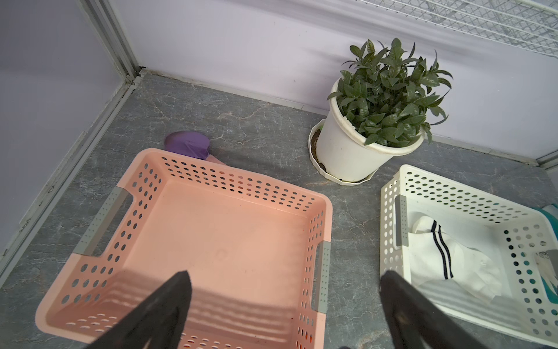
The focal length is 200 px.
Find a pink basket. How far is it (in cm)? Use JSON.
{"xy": [216, 221], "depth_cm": 33.8}
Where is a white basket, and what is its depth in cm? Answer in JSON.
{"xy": [495, 226], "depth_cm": 40.6}
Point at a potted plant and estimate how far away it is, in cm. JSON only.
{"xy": [382, 98], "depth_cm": 31.2}
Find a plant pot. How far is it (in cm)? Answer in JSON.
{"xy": [349, 159], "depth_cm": 34.7}
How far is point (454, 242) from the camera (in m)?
0.360
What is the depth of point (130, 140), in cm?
38.4
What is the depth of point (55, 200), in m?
0.316
